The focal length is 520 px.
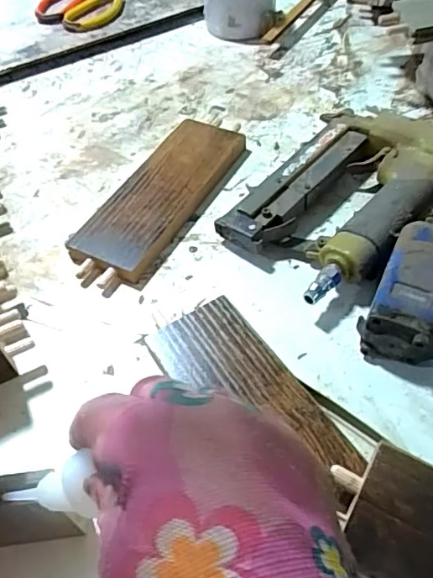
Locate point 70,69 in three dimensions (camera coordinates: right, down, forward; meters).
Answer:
(-0.168, -0.254, 0.608)

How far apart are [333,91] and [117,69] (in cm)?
24.7

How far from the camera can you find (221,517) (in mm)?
139

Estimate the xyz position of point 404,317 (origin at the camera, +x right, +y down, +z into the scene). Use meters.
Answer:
(0.116, 0.017, 0.317)

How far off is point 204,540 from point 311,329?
0.241 meters

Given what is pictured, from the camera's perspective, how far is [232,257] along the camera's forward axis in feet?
1.347

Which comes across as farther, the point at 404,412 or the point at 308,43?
the point at 308,43

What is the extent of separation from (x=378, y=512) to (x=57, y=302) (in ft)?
0.871

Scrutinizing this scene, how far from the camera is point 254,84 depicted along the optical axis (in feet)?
1.842

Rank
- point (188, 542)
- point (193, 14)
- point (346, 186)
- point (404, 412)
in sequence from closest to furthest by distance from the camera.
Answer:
point (188, 542) → point (404, 412) → point (346, 186) → point (193, 14)

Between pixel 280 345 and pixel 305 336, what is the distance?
19mm

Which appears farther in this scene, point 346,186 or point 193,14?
point 193,14

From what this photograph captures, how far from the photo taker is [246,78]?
568 mm

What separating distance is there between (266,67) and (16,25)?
0.321 m

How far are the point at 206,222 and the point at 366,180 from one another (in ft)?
0.474

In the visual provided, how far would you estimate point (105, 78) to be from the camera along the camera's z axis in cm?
59.2

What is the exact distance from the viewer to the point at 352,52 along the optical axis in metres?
0.584

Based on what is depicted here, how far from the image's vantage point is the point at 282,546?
0.138 metres

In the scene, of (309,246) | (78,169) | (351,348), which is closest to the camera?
(351,348)

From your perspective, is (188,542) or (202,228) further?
(202,228)

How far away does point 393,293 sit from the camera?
0.329 meters

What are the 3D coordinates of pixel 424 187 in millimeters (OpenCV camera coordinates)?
(160, -78, 397)

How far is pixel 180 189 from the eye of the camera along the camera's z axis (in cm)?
44.0
